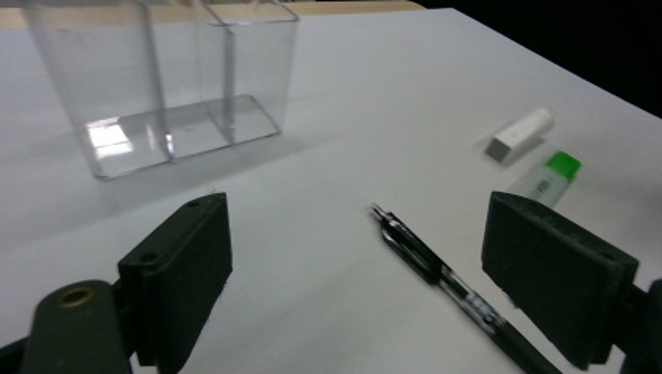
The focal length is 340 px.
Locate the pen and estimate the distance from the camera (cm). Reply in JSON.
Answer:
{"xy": [445, 276], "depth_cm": 19.0}

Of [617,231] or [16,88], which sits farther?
[617,231]

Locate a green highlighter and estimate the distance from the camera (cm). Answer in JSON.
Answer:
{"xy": [550, 178], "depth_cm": 26.6}

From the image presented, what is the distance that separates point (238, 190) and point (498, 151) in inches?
8.57

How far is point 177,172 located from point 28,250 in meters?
0.081

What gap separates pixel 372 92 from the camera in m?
0.334

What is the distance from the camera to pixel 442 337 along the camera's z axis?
0.171 metres

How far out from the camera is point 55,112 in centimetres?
22.5

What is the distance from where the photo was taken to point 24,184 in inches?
7.16

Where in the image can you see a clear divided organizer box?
[164,77]

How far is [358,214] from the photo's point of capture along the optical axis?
0.716 feet

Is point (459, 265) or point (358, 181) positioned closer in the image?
point (459, 265)

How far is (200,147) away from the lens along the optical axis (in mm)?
231

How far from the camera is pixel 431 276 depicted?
191 millimetres

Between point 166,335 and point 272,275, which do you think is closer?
point 166,335

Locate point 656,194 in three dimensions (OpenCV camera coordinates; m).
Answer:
(0.303, 0.007, 0.310)

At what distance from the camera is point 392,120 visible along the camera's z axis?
1.006 ft

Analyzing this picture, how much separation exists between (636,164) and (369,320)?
351mm

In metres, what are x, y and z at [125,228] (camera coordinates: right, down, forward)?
(-0.107, 0.022, 0.177)

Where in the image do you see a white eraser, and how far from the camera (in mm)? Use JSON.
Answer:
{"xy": [520, 134], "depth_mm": 292}

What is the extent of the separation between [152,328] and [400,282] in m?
0.148
